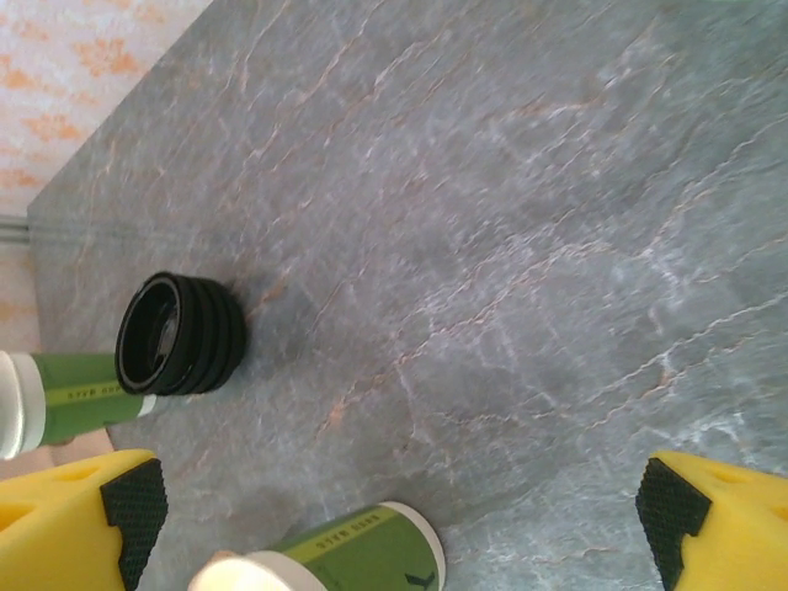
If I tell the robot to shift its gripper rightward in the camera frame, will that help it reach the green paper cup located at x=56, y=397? no
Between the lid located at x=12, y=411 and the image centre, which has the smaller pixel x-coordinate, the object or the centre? the object
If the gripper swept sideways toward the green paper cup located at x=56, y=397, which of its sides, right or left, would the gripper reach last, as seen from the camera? left
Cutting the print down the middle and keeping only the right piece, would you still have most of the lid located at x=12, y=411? no
